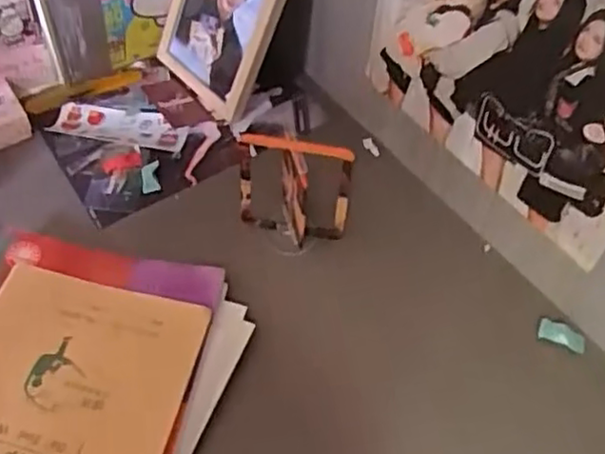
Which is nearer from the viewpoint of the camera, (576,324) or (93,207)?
(576,324)

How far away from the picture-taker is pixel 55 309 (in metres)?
0.563

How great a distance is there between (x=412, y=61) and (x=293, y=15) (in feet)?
0.571

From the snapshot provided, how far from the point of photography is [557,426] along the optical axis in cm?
57.3

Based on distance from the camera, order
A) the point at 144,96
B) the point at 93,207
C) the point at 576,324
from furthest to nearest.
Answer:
the point at 144,96, the point at 93,207, the point at 576,324

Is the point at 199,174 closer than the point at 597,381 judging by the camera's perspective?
No

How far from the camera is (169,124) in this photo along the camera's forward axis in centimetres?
71.7

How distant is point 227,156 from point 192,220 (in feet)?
0.294

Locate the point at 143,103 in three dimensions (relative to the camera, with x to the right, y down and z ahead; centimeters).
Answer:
(-17.9, -13.8, 72.8)

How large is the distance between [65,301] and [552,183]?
41.5 cm

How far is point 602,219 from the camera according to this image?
1.723 ft

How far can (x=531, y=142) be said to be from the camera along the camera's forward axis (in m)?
0.545

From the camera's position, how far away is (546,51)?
495mm

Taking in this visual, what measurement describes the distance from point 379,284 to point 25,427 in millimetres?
343

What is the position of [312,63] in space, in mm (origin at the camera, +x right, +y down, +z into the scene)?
(8, -184, 749)

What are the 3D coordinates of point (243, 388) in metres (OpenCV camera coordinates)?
(-0.058, 0.152, 0.636)

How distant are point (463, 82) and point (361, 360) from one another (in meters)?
0.265

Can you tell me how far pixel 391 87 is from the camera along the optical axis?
2.171 ft

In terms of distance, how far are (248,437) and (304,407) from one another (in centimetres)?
5.8

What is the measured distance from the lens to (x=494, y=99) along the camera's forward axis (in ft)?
1.817

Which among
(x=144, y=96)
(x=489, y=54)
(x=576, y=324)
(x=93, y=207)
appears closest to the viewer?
(x=489, y=54)

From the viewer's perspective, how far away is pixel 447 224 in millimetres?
670
